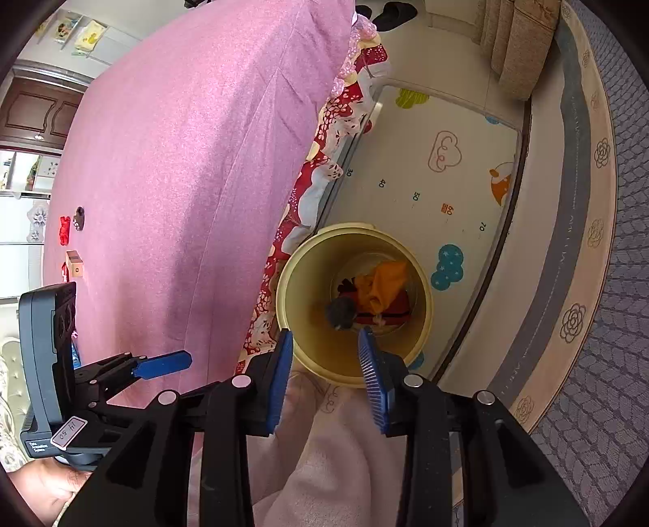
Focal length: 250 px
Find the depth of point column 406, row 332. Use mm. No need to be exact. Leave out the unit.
554
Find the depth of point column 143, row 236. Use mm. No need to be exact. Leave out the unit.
259
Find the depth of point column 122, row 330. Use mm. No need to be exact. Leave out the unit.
290
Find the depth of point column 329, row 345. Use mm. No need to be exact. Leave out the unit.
544
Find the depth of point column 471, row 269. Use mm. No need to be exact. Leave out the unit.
581
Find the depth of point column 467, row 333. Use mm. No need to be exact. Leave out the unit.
541
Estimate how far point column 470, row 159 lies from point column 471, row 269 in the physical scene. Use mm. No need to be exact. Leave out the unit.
314
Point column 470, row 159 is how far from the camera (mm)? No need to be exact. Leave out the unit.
561
